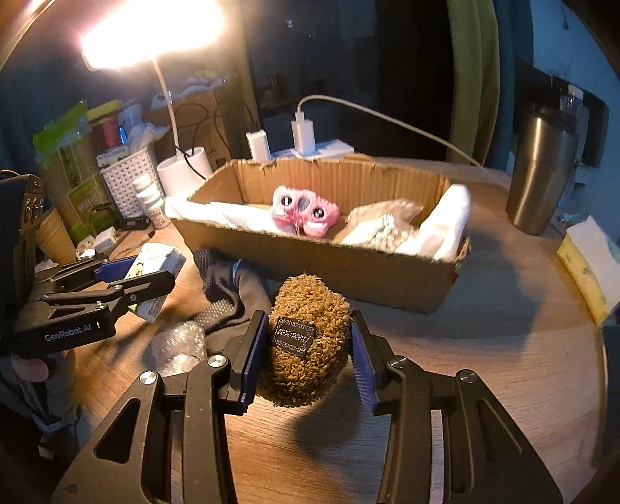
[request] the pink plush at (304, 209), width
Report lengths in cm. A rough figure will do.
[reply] 4 cm wide.
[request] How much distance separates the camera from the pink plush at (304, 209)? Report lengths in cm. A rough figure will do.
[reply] It's roughly 25 cm from the lens.
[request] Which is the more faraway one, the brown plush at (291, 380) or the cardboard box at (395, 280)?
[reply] The cardboard box is the farther one.
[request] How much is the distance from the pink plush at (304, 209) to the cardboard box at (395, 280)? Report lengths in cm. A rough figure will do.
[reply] Around 13 cm.
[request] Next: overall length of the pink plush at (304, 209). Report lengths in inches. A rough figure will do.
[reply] Roughly 3 in.
